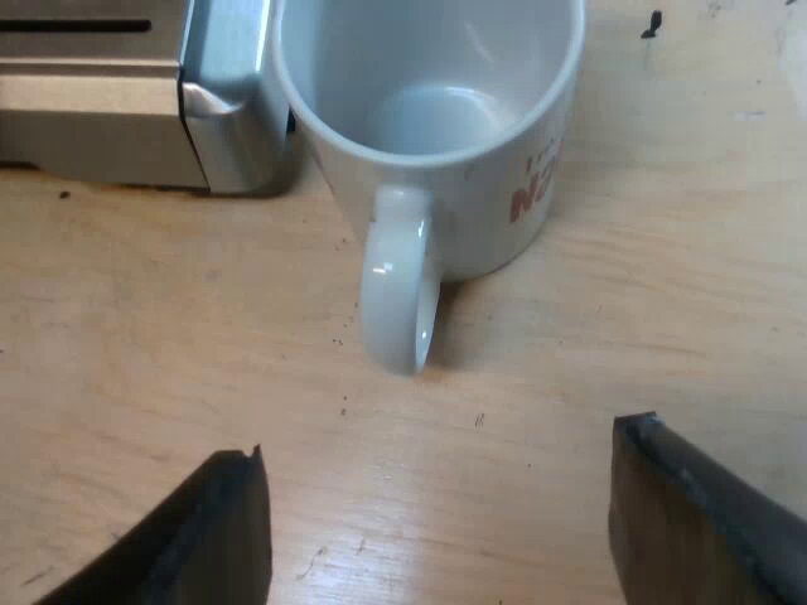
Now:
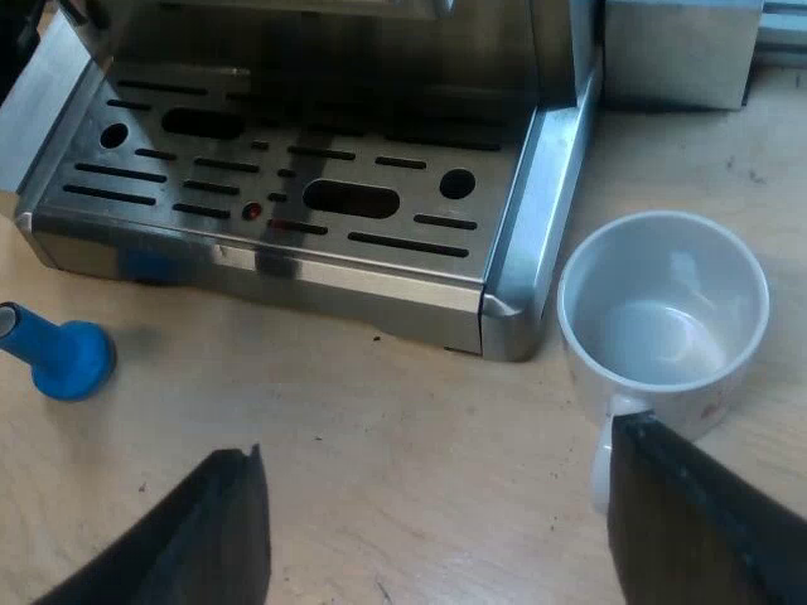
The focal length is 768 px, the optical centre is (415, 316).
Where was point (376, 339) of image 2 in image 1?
[63, 196]
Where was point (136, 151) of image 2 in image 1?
out of view
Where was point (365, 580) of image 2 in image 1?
[90, 534]
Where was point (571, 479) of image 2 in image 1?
[360, 341]
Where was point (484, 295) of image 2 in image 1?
[183, 85]
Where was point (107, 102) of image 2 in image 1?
out of view
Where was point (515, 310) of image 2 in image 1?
[233, 105]
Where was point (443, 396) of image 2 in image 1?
[171, 260]
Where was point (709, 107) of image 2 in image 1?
out of view
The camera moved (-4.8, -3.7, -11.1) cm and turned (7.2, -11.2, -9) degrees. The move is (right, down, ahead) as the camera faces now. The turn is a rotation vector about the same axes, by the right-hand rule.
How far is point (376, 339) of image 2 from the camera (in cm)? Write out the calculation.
Match in image 1: (63, 196)
Lens distortion: small
Corrected for the turn = (63, 196) rotated by (-7.2, 11.2, 9) degrees = (249, 260)
Disparity in x = 249 - 376 = -127 px
Pixels from centre = 249 - 415 = -166 px
Depth = (focal length × move right - pixels from centre × move ahead) / disparity = (768 × (-4.8) - (-166) × (-11.1)) / (-127) = (-3686.4 - 1842.6) / (-127) = -5529 / (-127) = 43.5 cm
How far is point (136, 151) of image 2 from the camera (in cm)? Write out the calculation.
Match in image 1: out of view, so can't triangulate
Depth ≈ 46.1 cm
